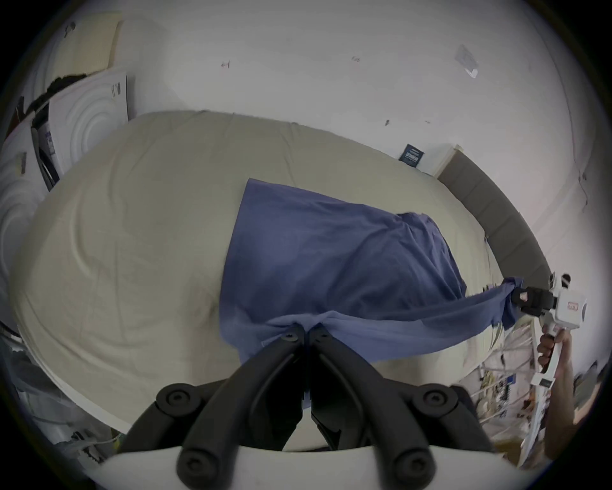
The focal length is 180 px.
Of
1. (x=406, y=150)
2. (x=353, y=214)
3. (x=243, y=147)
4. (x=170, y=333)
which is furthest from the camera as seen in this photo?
(x=406, y=150)

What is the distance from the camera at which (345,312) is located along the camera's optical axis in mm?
269

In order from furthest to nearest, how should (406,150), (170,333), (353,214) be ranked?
(406,150) > (353,214) > (170,333)

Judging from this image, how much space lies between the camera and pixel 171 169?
34.6cm

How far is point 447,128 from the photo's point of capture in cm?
84.7

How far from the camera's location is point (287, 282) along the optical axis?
27.0cm

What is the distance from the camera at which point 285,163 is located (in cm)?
49.3

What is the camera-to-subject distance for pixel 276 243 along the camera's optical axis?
31.2cm

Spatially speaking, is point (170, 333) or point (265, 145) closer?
point (170, 333)

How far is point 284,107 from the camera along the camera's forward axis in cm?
79.3

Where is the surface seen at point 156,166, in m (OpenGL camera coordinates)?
(-0.394, 0.207, -0.337)

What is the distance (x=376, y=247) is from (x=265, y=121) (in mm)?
771

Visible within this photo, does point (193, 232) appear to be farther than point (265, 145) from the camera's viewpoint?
No

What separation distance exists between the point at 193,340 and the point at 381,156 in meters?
1.089

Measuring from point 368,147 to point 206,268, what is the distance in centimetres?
102.9

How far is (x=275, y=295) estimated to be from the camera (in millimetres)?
253

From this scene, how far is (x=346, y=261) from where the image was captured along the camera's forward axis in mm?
329

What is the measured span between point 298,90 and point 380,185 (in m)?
0.684

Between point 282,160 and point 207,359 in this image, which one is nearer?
point 207,359

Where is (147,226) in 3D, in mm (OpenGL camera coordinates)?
(-294, 35, -249)

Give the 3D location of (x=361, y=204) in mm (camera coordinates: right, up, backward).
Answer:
(144, 105, -448)

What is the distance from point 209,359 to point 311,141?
30.58 inches

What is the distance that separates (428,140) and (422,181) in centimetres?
42.2
